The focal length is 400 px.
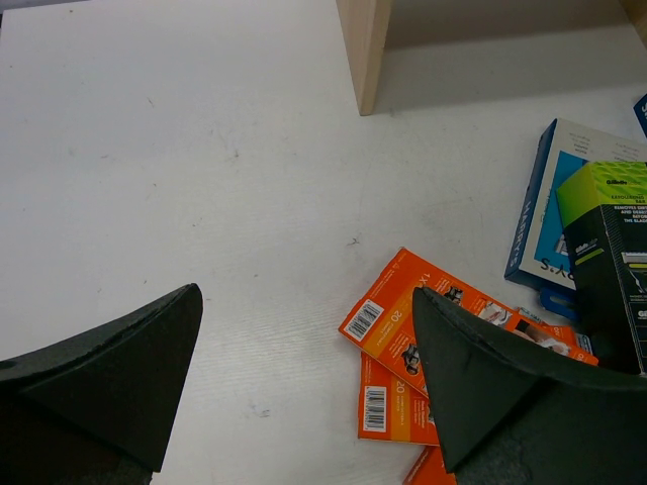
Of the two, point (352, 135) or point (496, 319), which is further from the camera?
point (352, 135)

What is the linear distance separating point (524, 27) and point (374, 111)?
24.8 cm

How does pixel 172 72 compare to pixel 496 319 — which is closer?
pixel 496 319

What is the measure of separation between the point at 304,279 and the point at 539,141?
0.313 metres

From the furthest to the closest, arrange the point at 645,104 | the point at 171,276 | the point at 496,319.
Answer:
the point at 645,104
the point at 171,276
the point at 496,319

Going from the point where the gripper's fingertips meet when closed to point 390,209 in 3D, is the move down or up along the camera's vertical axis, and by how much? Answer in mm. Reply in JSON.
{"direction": "up", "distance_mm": 57}

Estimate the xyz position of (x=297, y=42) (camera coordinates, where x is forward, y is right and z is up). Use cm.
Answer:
(51.2, -3.1, 26.5)

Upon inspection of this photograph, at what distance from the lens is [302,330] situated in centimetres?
38.4

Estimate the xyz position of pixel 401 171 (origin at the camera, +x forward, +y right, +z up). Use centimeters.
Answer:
(44.6, 9.0, 8.5)

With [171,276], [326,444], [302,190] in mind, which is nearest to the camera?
[326,444]

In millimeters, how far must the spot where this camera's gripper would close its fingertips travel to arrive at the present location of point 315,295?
249

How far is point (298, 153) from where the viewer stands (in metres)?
0.454

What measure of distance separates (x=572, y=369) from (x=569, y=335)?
301 millimetres

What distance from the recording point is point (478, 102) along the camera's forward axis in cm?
47.9

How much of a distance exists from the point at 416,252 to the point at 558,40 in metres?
0.363

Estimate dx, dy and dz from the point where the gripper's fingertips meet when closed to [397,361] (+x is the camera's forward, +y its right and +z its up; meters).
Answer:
(0.170, 0.066, -0.075)

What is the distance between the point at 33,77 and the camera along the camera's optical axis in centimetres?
49.2

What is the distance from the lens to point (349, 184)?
1.445 ft

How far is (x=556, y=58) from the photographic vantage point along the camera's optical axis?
0.504m

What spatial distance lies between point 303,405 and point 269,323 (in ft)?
0.269

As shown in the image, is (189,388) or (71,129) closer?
(189,388)

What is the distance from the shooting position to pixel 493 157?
17.81 inches

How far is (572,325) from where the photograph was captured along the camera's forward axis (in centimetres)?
38.2

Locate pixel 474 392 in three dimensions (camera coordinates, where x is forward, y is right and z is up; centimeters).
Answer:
(9.1, 3.5, -3.4)

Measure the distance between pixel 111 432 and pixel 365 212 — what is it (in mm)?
364

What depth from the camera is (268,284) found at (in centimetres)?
40.1

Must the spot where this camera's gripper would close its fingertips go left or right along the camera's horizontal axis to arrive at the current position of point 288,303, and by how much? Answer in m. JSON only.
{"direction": "left", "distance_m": 0.027}
